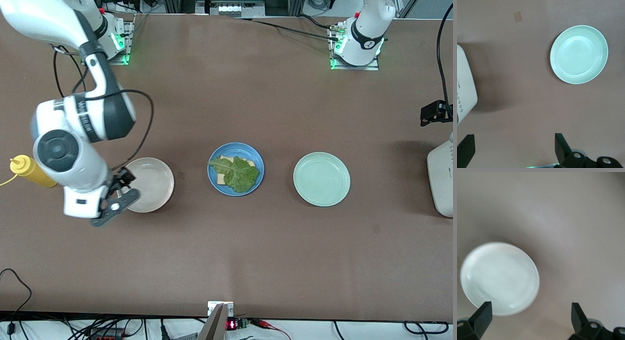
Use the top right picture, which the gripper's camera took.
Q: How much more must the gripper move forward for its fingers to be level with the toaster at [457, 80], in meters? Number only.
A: 0.23
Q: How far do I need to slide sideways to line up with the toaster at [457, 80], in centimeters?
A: left: 18
